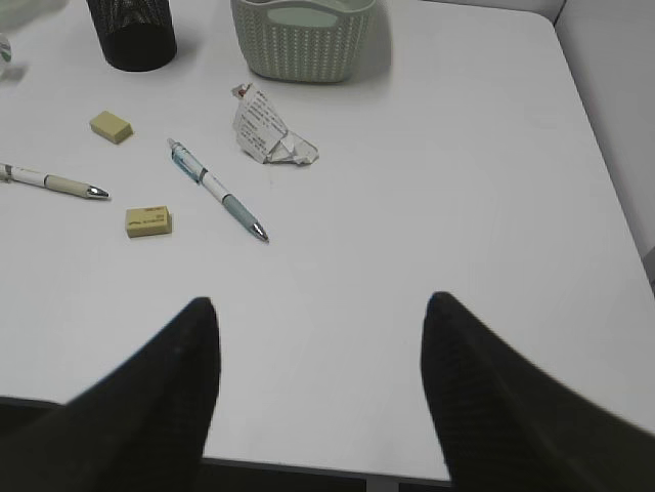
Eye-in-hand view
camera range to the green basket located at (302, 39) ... 48.6 cm.
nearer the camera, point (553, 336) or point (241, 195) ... Point (553, 336).
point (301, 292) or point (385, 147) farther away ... Point (385, 147).
